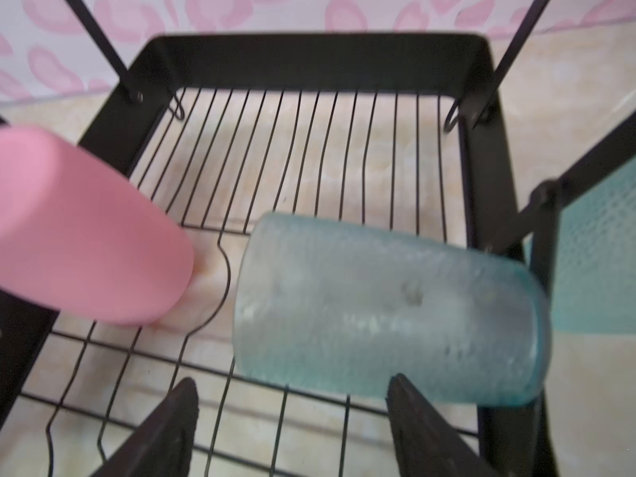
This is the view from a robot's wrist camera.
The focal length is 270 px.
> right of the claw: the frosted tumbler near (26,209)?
no
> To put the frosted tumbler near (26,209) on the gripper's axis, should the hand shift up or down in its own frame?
Up.
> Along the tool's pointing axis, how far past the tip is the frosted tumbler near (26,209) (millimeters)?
44 mm forward.
